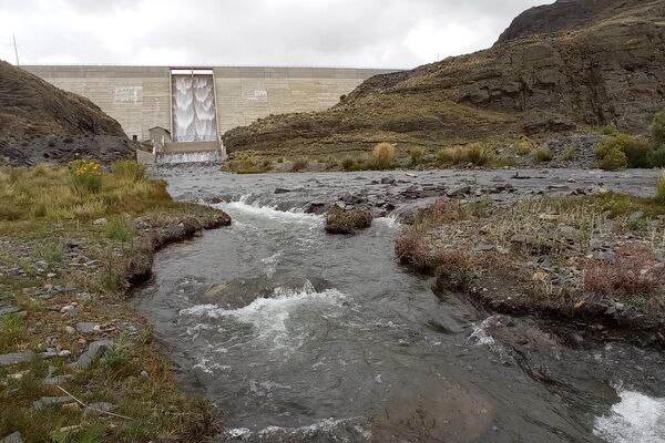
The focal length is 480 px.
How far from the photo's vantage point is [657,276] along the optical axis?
6531mm

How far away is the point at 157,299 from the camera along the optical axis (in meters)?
7.76

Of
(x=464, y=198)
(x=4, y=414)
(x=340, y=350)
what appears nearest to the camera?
(x=4, y=414)

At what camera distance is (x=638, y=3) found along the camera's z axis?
66.2 metres

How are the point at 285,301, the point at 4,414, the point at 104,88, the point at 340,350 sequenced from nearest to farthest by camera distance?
the point at 4,414 → the point at 340,350 → the point at 285,301 → the point at 104,88

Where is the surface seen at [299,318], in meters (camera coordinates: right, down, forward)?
(-0.48, 1.42, 7.05)

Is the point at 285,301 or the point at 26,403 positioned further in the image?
the point at 285,301

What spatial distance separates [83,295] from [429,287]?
208 inches

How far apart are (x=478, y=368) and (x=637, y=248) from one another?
3.80 meters

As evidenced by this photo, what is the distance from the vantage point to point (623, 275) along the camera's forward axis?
21.4ft

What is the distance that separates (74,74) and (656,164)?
7112 centimetres

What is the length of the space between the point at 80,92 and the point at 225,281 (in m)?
69.9

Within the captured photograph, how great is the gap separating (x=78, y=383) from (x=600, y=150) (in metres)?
27.0

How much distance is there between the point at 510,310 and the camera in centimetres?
676

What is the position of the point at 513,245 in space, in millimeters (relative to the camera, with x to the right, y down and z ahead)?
(3179, 418, 8438)

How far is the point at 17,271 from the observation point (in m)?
7.15

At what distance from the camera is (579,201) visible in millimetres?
12008

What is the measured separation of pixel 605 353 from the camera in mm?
5820

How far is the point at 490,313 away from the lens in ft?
22.5

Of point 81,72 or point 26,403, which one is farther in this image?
point 81,72

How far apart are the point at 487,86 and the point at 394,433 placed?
54558 millimetres

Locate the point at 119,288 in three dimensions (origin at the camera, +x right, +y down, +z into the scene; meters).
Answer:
(-3.37, 1.06, 7.61)

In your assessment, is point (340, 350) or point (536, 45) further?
point (536, 45)
